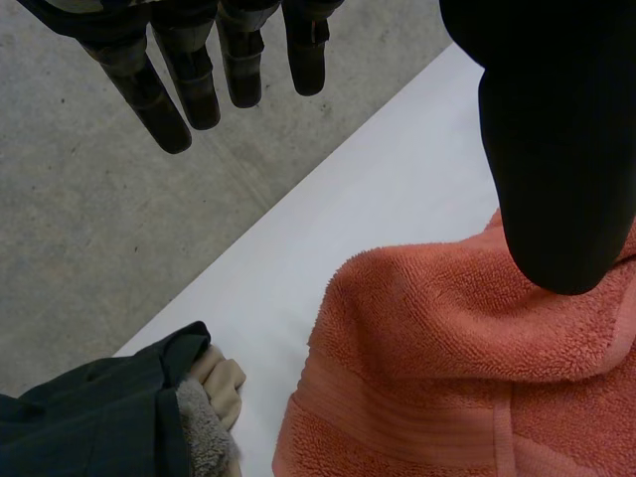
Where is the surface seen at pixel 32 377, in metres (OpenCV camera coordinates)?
(-0.416, 0.197, 0.561)

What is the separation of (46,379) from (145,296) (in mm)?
178

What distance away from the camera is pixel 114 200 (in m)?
0.584

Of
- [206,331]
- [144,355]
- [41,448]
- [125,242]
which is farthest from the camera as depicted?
[125,242]

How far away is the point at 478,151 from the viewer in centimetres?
46.0

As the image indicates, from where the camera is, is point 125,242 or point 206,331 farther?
point 125,242

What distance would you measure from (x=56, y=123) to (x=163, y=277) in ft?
0.880

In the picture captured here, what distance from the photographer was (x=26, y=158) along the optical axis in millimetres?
520

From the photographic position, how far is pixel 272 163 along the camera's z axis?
0.711 metres

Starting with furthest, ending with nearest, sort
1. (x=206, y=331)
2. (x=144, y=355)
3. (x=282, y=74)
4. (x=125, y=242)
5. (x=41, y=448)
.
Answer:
1. (x=282, y=74)
2. (x=125, y=242)
3. (x=206, y=331)
4. (x=144, y=355)
5. (x=41, y=448)

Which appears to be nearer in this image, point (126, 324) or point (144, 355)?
point (144, 355)

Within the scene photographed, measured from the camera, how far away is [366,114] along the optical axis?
31.52 inches

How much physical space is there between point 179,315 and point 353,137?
448 millimetres

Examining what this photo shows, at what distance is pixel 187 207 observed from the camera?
642 mm

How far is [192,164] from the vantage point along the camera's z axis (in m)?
0.637

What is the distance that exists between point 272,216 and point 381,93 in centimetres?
36.1

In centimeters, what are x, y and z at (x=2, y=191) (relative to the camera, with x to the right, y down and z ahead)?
(-41.9, -6.7, 51.2)

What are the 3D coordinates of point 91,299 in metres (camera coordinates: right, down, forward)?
(-0.345, 0.088, 0.588)

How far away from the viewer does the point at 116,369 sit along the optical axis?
0.309 metres

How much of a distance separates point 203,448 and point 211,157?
49.8 centimetres

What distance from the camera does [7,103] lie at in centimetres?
50.1

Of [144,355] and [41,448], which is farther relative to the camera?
[144,355]

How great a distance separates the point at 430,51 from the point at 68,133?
72.9 centimetres
